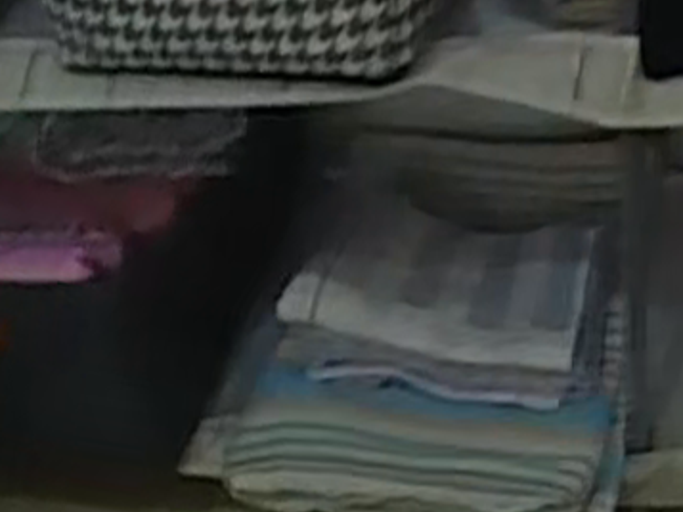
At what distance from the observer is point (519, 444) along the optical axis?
1254mm

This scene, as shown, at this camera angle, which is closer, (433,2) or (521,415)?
(433,2)

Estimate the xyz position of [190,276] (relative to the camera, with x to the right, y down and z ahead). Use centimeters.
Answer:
(-14.0, 1.9, 140.0)

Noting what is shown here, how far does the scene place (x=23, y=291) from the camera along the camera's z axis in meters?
1.22

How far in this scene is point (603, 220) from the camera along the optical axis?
145.9 centimetres

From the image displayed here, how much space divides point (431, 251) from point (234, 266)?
0.19 m

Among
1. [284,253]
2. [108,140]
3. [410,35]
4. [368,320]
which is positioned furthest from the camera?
[284,253]

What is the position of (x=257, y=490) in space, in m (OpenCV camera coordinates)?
(-0.073, 0.204, 1.297)

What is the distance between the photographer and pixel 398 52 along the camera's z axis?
1.06m

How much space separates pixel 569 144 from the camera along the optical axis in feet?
5.17

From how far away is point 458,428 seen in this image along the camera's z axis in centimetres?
127.6

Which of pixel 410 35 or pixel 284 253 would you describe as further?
pixel 284 253

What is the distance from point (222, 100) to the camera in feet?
3.63

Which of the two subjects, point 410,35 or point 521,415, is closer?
point 410,35

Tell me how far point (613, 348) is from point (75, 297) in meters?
0.47

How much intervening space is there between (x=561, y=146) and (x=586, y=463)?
44.6cm

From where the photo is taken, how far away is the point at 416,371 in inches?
52.10

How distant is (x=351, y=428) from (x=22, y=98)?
0.40 meters

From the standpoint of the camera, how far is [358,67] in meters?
1.05

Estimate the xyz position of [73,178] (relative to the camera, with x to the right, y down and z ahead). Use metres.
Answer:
(-0.220, -0.063, 1.260)

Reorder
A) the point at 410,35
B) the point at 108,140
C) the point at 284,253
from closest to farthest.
the point at 410,35 → the point at 108,140 → the point at 284,253

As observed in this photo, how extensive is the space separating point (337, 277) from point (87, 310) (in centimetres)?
21.5

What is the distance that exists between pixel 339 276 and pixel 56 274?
0.807 ft
